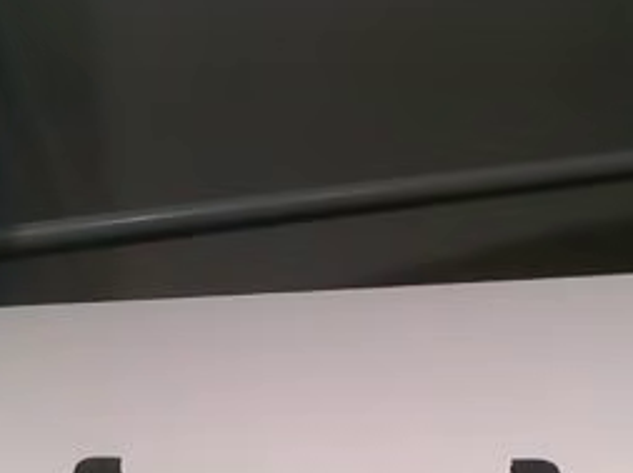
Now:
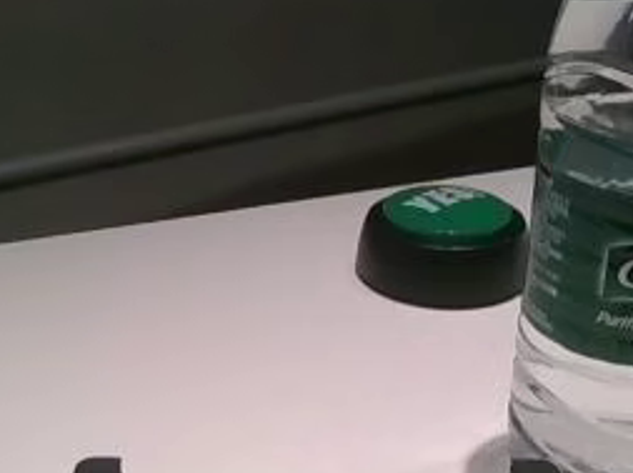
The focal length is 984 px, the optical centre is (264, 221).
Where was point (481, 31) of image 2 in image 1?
out of view
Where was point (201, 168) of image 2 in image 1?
[468, 220]
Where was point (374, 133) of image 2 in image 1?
out of view
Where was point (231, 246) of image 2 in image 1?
[548, 324]
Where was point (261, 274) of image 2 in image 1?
[592, 365]
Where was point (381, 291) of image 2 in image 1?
out of view
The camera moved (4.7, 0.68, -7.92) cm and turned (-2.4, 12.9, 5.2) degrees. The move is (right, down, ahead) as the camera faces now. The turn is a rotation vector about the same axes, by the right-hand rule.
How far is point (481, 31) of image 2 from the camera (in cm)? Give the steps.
Match in image 1: out of view, so can't triangulate
Depth ~ 119.9 cm
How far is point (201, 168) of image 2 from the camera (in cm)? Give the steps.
Match in image 1: (468, 220)
Lens distortion: small
Without the rotation = (468, 220) rotated by (2.4, -12.9, -5.2) degrees = (241, 171)
Disparity in x = 241 - 201 = 40 px
Pixels from centre = 241 - 264 = -23 px
Depth = (focal length * move right - pixels from centre * move ahead) / disparity = (984 * 4.7 - (-23) * (-7.92)) / 40 = (4624.8 - 182.16) / 40 = 4442.64 / 40 = 111.1 cm
